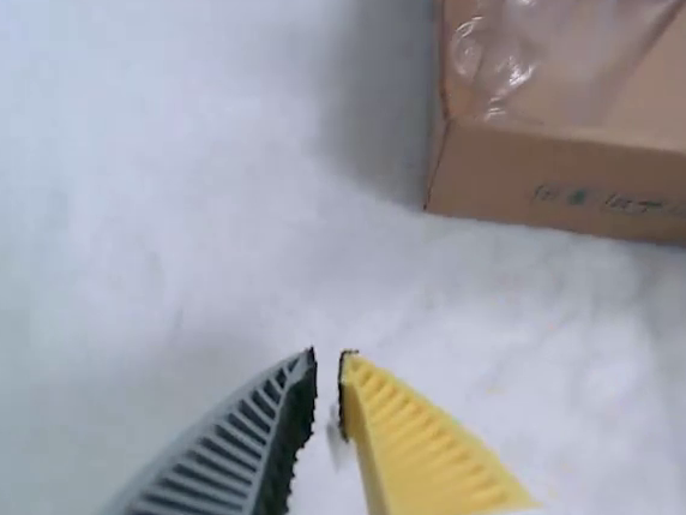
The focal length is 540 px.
The nearer to the camera, of the spot at pixel 182,451 and the spot at pixel 609,243, is the spot at pixel 182,451.
The spot at pixel 146,45 has a depth from the camera of 8.4 inches.
Measured from the camera, the spot at pixel 193,144 is 7.7 inches away.
The Euclidean distance from the spot at pixel 182,451 to the spot at pixel 353,465 measures 2.9 inches.
From the look of it, the spot at pixel 118,173 is 7.5 inches from the camera.
The spot at pixel 668,165 sits 5.7 inches from the camera.
